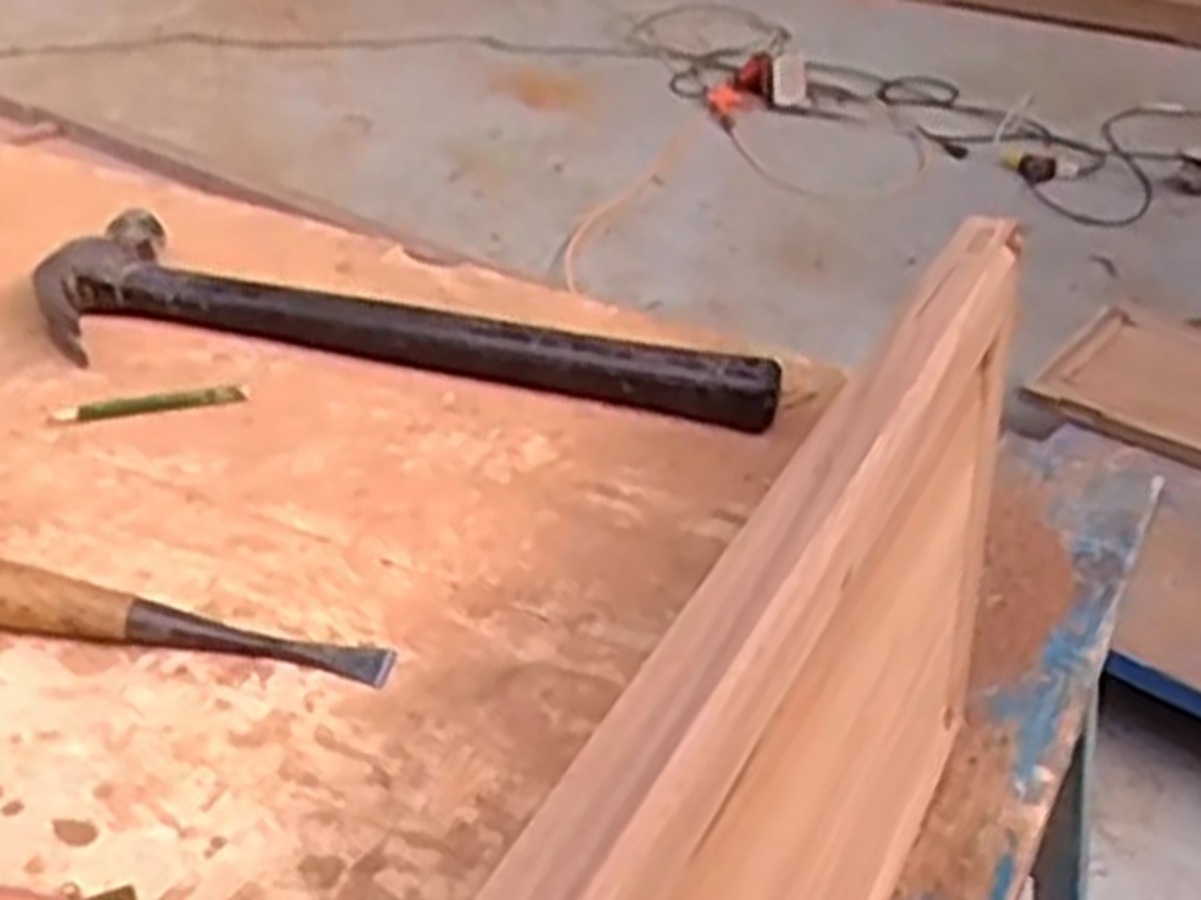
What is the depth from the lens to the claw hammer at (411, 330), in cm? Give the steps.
Edges: (34, 288), (779, 363)
Physical span across the view ~ 40.5 cm
Apparent span = sqrt((779 - 34)**2 + (363 - 288)**2) = 749 px
Focal length ~ 1380 px
Distance from the camera = focal length * physical span / apparent span = 1380 * 40.5 / 749 = 74.6 cm
